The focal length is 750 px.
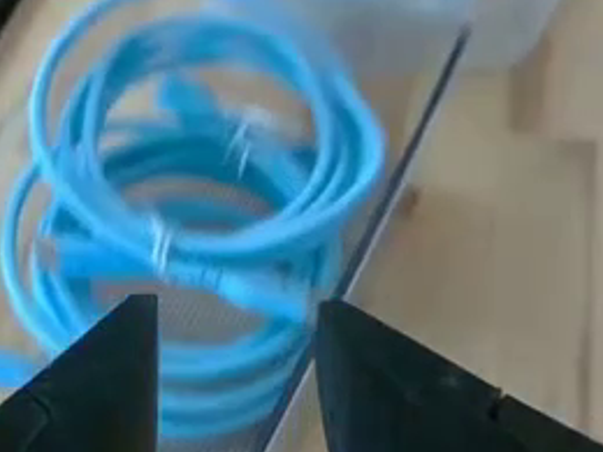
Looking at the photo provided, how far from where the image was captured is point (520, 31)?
449 millimetres

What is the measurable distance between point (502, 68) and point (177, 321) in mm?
228

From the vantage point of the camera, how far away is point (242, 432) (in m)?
0.320

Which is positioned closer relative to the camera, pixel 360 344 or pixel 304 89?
pixel 360 344

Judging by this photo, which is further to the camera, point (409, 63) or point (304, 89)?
point (409, 63)

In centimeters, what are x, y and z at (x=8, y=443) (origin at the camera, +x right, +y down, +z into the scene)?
(-2.5, 1.9, 6.2)

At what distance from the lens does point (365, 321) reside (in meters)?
0.101

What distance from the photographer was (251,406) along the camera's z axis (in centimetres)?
29.5

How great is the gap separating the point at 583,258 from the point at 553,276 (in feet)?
0.057

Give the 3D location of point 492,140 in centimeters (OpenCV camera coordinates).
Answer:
(9.6, -4.5, 40.9)

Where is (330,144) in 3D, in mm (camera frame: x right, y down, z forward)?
(11, -35, 329)

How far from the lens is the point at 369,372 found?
0.281ft

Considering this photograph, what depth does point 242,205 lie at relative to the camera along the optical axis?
379 mm

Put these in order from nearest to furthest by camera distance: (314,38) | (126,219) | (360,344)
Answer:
(360,344)
(126,219)
(314,38)

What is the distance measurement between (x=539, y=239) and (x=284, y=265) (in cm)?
13.6

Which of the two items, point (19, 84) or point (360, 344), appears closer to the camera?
point (360, 344)

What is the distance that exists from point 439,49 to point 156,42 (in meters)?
0.178

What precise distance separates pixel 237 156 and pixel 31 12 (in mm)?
228

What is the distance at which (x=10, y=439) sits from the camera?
2.48 inches

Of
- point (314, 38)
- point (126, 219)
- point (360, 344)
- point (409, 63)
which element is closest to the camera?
point (360, 344)

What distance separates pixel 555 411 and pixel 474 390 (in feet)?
0.887

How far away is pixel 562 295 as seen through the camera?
1.179ft

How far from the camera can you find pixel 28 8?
484 millimetres
